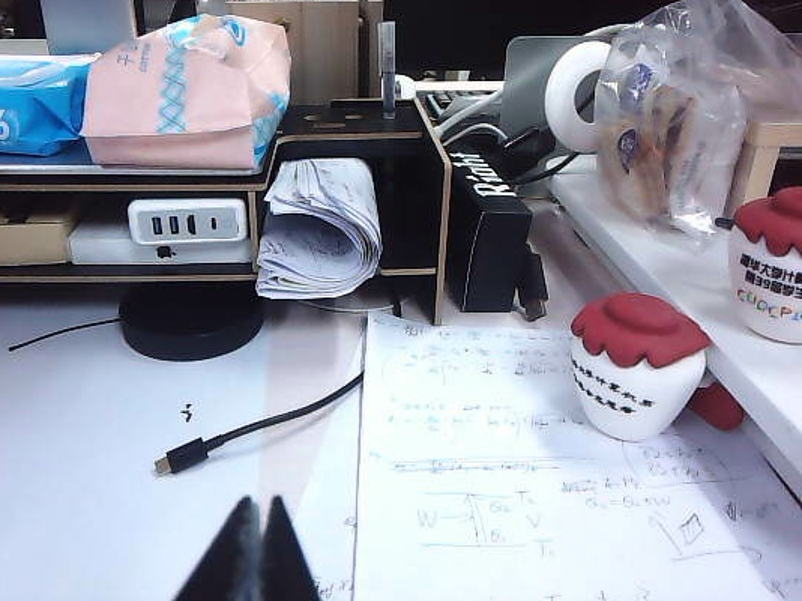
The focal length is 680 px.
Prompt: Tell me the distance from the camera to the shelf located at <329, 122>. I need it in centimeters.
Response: Somewhere near 55.5 centimetres.

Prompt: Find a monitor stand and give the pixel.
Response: <189, 323>

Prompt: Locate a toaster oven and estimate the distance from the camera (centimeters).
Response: The camera can't see the toaster oven from here.

